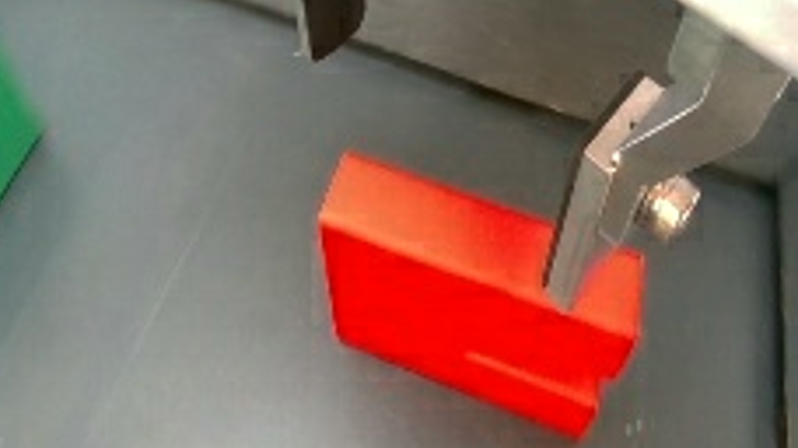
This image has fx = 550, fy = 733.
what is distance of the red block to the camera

0.173 metres

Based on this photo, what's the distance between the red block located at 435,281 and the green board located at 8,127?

0.216 metres

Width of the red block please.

0.062 metres

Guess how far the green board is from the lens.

0.251 metres

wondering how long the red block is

0.098 metres

